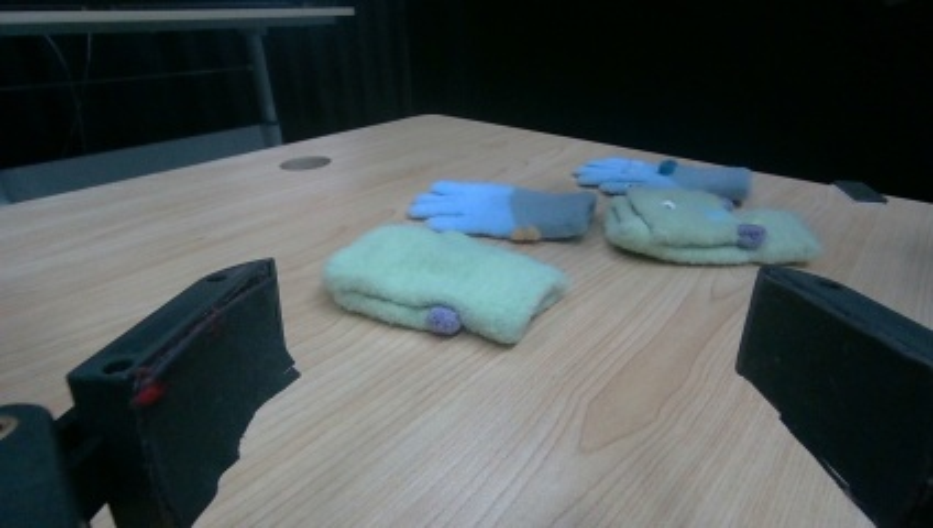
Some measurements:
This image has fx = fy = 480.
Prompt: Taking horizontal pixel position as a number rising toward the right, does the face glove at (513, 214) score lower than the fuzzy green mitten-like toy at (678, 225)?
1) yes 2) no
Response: 1

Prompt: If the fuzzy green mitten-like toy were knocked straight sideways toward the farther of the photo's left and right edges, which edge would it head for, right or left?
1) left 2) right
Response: 1

